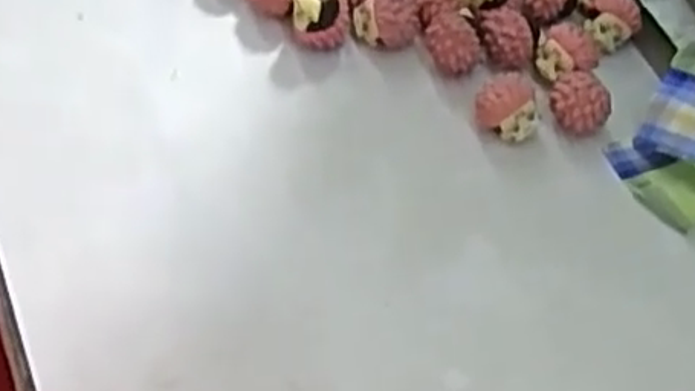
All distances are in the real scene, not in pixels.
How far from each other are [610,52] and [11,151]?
0.667 feet

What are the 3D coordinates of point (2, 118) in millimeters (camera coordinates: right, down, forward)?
(-108, -24, 324)

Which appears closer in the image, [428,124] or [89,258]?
[89,258]

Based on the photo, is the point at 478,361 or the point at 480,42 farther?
the point at 480,42

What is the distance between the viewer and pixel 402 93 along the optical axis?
1.087ft

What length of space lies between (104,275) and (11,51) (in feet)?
0.32

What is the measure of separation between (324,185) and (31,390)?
0.10 meters

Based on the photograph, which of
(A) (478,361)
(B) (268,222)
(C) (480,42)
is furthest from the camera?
(C) (480,42)

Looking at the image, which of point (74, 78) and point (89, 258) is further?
point (74, 78)

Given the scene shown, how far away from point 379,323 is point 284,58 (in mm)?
107

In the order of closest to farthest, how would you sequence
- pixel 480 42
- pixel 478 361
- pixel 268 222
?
pixel 478 361
pixel 268 222
pixel 480 42

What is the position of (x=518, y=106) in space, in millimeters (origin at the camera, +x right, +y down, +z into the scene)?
(55, -29, 308)

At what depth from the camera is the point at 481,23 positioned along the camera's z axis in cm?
33.2

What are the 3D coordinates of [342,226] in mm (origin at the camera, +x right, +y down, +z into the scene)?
(-1, 10, 295)

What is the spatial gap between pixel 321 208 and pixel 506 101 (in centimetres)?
6.9

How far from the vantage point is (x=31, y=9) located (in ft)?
1.15

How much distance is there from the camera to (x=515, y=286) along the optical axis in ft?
0.94

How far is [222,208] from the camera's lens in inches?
11.94

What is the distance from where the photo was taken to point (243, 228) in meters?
0.30

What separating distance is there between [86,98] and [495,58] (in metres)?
0.14

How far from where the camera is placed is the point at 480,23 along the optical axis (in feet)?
1.09

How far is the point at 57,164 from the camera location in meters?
0.31

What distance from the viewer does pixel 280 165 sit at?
1.025 feet
